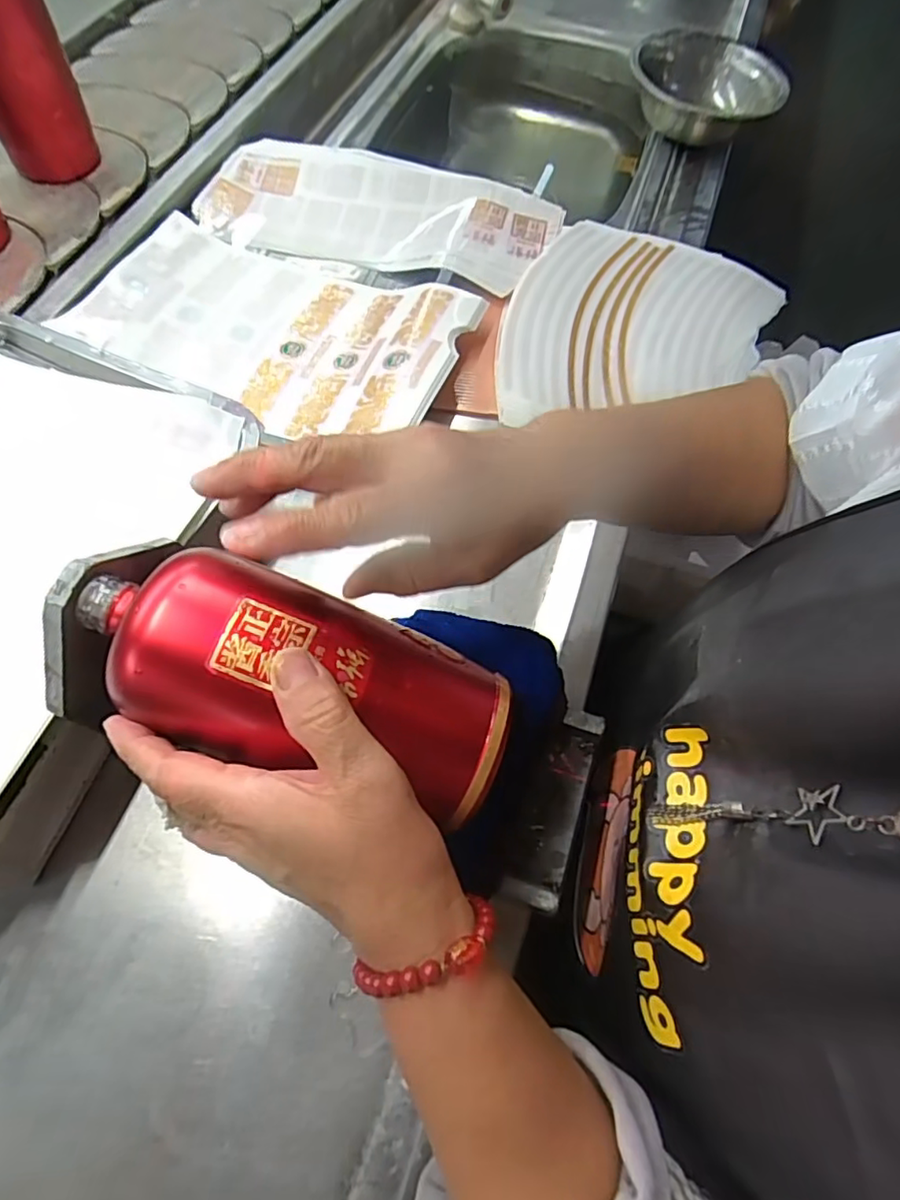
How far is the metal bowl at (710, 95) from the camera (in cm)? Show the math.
Edges: (637, 87), (790, 87)
True size ≈ 16.7 cm
Size in pixels = 790 - 637 = 153 px
Focal length ≈ 580 px
Depth = focal length × true size / size in pixels = 580 × 16.7 / 153 = 63.3 cm
